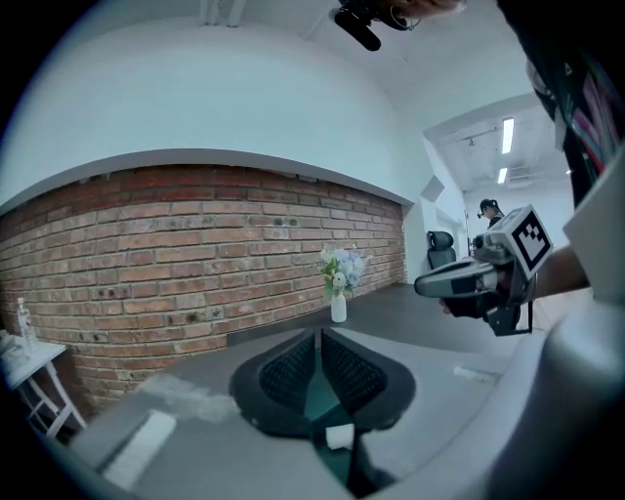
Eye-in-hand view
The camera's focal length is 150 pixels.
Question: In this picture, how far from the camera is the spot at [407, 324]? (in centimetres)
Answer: ~46.2cm

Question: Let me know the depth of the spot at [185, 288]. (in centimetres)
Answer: ~41.2cm

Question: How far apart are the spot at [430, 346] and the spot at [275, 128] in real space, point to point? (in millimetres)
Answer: ~928mm

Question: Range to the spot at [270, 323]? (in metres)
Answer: ~0.571m

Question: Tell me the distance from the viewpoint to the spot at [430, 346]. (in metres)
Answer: ~0.320m

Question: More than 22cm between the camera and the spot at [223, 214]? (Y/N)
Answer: Y

